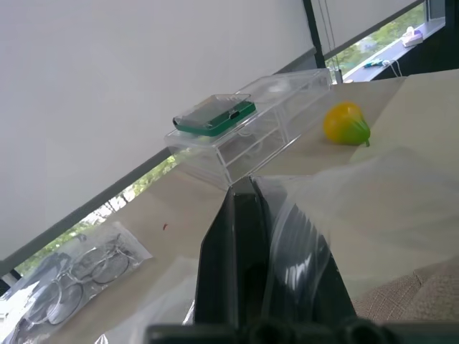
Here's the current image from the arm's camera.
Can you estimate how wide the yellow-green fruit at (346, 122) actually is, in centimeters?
7 cm.

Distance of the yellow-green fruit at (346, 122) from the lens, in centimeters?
43 cm.

